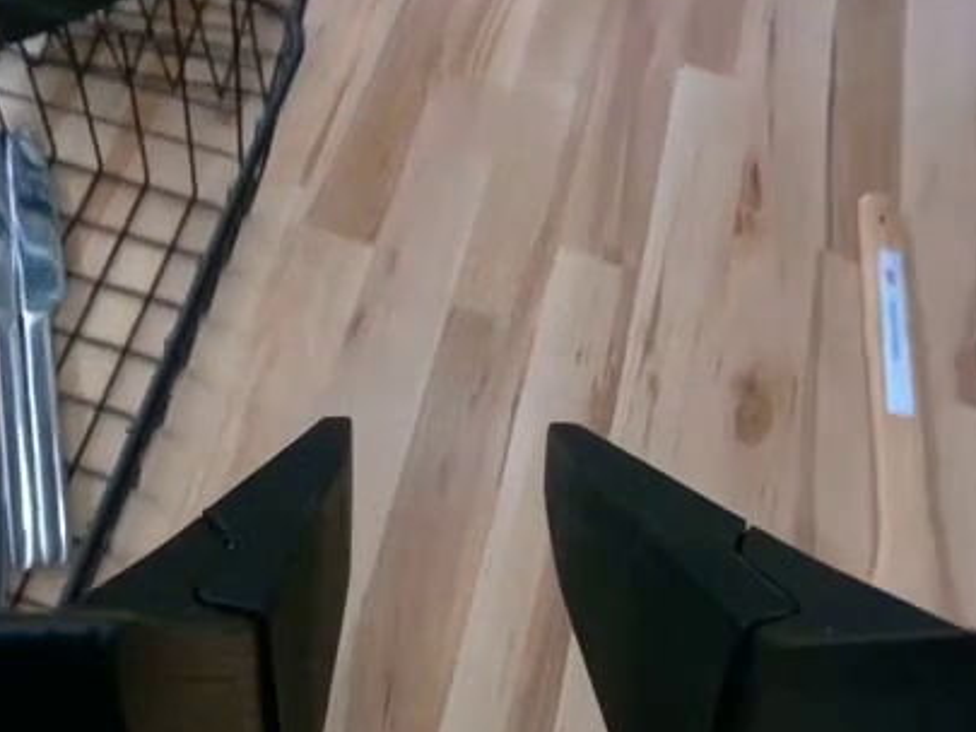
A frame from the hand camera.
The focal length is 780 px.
Give the lateral move that would center the gripper on the wooden handle near x=909, y=571. About 225 millimetres right.
How far is the wooden handle near x=909, y=571 from me, looking through this camera? Approximately 345 millimetres.
